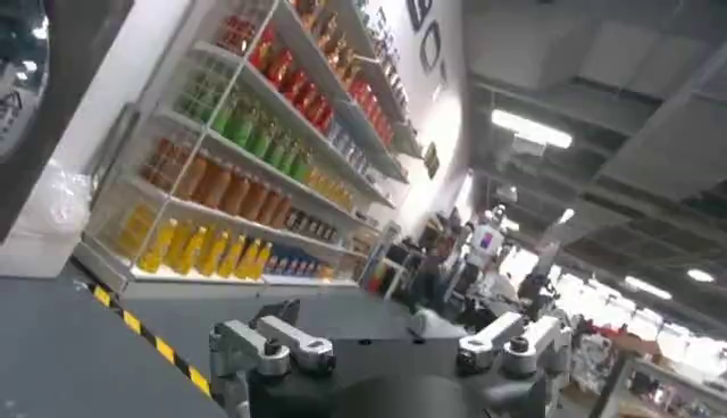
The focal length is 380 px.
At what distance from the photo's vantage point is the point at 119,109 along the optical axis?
4.864ft

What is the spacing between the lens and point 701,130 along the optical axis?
13.278ft

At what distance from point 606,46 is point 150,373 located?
16.157 ft

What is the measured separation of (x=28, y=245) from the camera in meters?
1.180

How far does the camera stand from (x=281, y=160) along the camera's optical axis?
2.071m

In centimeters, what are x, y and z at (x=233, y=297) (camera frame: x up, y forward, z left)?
(-45.7, 213.4, 76.5)

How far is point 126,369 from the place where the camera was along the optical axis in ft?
3.465

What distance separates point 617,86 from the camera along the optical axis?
446.2 cm

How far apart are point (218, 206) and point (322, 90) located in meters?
0.886

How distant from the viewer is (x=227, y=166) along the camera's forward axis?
1809 mm

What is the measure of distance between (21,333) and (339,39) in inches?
69.31

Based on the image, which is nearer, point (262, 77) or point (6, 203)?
point (6, 203)

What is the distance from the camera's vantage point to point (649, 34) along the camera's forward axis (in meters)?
3.675

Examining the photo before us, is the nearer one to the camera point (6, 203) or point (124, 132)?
point (6, 203)

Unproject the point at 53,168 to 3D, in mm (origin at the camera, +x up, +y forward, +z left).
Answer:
(154, 1203, 1016)

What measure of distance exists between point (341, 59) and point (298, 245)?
4.626ft

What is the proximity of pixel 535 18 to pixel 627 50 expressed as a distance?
1.011 m

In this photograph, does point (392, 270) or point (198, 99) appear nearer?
point (198, 99)

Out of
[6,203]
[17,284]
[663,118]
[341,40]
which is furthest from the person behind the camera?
[663,118]

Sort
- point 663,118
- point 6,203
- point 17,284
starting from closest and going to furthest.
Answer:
point 6,203 → point 17,284 → point 663,118

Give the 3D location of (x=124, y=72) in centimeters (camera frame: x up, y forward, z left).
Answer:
(55.9, 144.3, 94.5)

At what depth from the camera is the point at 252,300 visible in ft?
7.381

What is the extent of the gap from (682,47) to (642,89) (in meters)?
0.701
